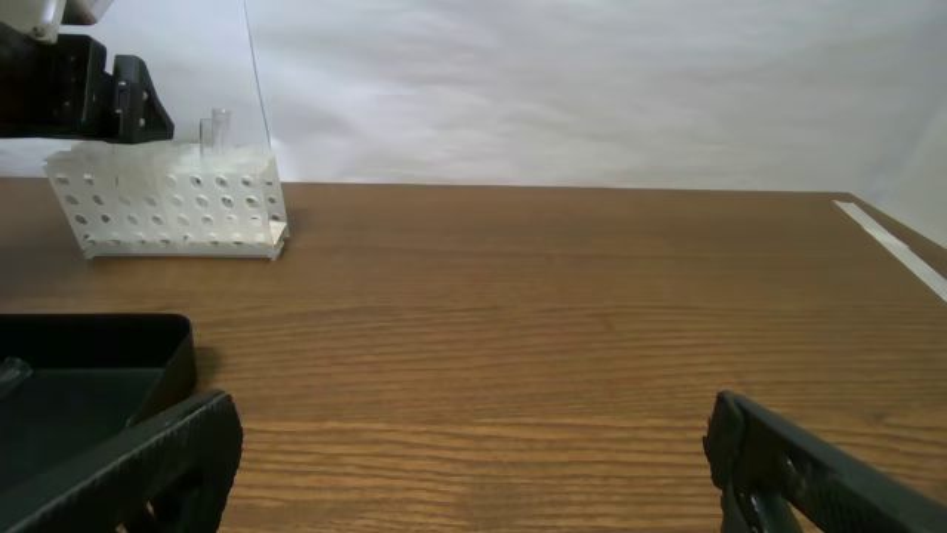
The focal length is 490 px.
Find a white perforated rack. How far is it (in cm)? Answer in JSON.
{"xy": [156, 200], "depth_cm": 42.9}
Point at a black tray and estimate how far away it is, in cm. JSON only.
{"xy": [110, 361], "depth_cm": 33.1}
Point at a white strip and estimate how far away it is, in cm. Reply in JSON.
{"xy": [919, 267], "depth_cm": 50.0}
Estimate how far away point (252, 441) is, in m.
0.292
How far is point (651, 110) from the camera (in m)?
0.587
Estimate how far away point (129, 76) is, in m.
0.363
